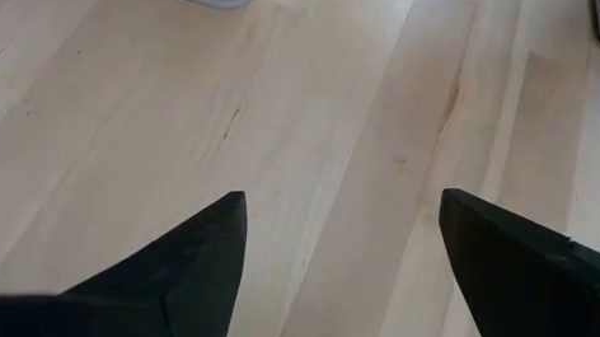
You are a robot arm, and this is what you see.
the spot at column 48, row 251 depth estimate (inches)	8.4
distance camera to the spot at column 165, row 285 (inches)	2.5
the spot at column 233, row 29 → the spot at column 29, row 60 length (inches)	4.9
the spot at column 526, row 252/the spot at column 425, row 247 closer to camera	spot at column 526, row 252
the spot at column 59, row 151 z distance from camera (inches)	9.0
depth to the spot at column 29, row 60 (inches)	9.6
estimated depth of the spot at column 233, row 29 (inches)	10.7
